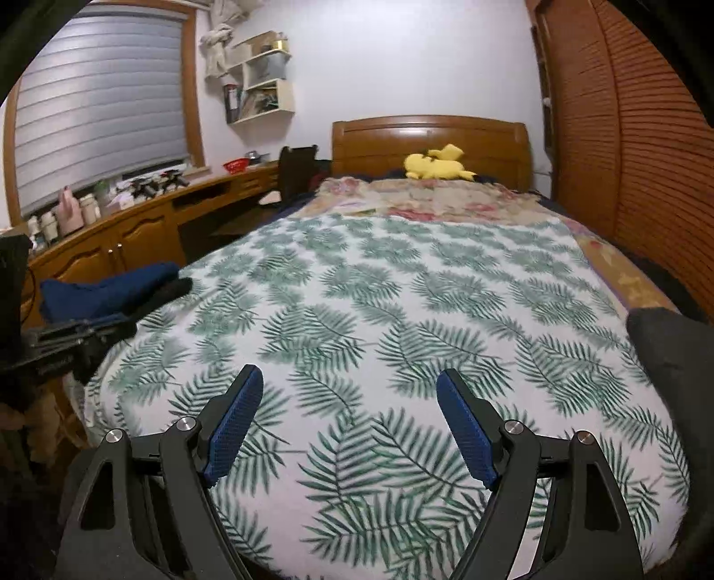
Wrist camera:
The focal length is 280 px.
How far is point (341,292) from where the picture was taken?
56.0 cm

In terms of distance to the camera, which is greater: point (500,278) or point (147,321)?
point (500,278)

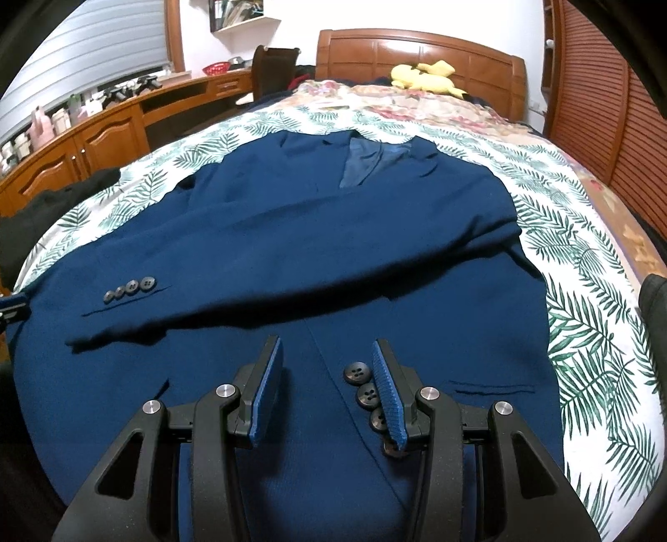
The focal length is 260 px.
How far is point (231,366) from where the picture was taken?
13.0 cm

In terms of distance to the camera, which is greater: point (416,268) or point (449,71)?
point (449,71)

